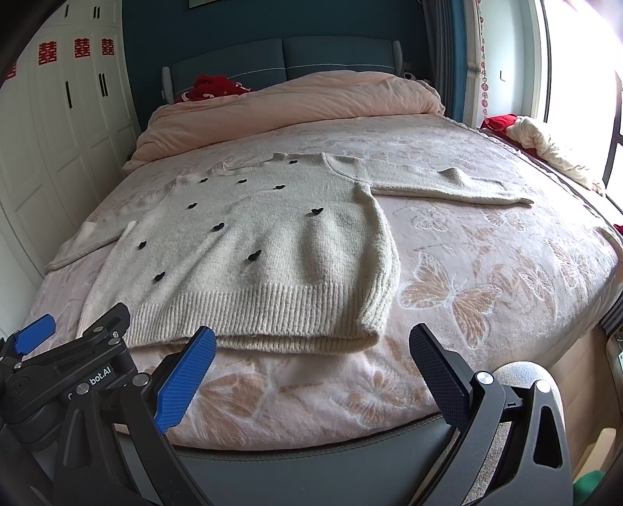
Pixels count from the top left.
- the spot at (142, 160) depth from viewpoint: 86 cm.
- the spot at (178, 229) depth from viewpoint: 37 cm.
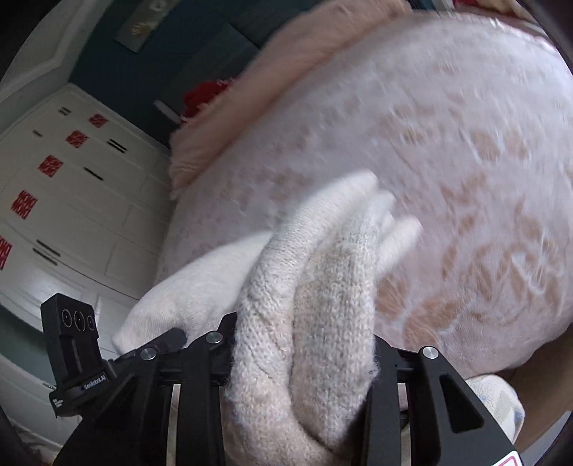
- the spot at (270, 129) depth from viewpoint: 68 cm.
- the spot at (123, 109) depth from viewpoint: 137 cm.
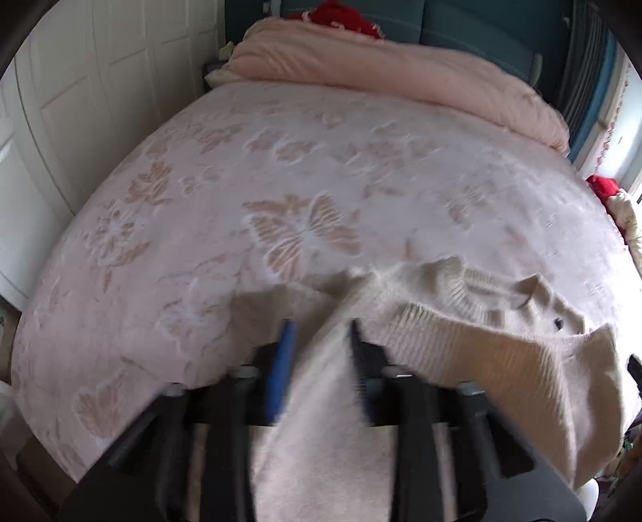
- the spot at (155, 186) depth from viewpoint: 28 cm.
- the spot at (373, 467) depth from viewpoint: 12 cm.
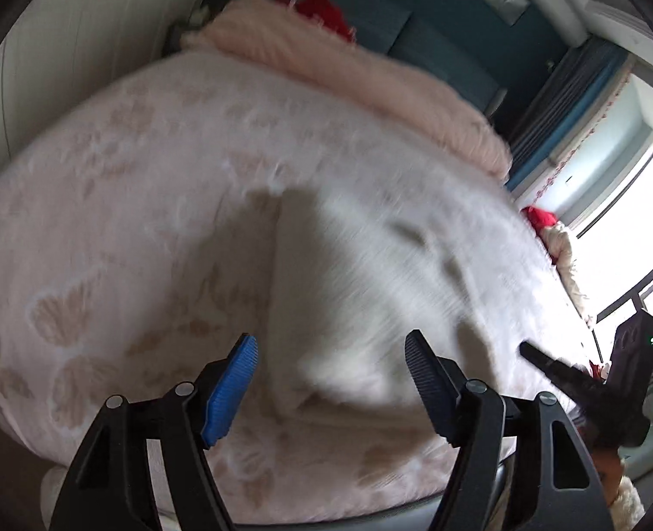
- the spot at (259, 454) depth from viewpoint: 15 cm.
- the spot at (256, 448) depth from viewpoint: 16 cm.
